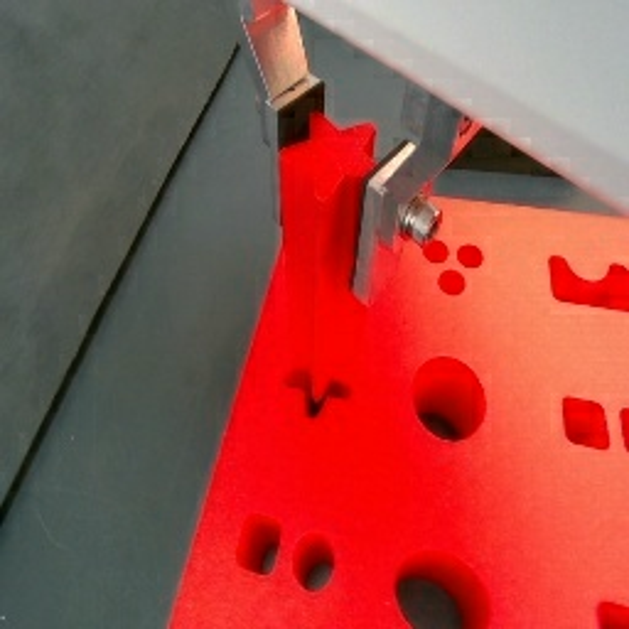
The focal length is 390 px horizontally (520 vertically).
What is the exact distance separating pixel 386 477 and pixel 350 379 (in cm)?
4.2

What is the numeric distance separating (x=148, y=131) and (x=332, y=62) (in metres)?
0.22

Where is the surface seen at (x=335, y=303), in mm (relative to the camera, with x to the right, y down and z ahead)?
(10, -4, 143)

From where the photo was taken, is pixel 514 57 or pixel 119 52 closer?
pixel 514 57

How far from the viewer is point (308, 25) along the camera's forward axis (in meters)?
0.50

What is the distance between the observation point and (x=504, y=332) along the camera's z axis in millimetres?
205

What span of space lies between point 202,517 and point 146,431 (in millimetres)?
99

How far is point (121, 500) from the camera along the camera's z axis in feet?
0.78

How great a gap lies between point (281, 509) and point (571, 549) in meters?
0.12

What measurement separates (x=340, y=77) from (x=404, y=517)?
37.7 cm

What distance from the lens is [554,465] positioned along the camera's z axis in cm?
17.1

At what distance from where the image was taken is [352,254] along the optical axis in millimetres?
132

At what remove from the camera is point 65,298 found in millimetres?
288

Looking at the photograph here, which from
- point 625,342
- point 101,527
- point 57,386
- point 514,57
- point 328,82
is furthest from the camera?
point 328,82

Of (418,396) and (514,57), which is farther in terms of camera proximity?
(418,396)

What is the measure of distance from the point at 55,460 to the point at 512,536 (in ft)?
0.89

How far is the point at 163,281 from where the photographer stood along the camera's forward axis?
0.32 meters

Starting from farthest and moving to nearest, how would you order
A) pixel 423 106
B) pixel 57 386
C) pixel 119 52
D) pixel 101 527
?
pixel 119 52 > pixel 57 386 > pixel 101 527 > pixel 423 106

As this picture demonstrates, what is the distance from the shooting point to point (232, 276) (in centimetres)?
31.3

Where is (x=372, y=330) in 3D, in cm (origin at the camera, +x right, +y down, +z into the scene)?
(3.6, 0.6, 21.5)

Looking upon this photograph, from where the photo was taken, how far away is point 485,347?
7.96 inches

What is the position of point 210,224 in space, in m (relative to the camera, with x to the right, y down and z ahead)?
(-0.087, -0.062, 0.344)

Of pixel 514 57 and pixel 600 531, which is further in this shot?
pixel 600 531
